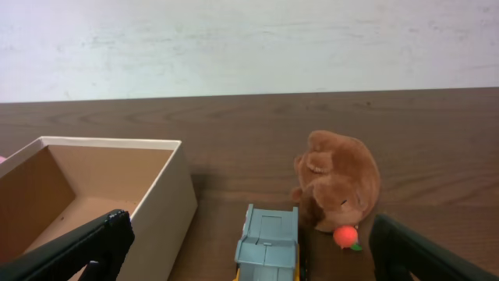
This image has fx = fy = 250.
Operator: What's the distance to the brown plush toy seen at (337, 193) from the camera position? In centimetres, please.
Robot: 24.5 centimetres
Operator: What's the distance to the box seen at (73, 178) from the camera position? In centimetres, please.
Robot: 33.1 centimetres
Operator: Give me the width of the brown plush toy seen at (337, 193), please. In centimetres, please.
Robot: 8.5 centimetres
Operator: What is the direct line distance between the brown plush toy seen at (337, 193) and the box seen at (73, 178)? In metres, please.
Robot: 0.328 metres
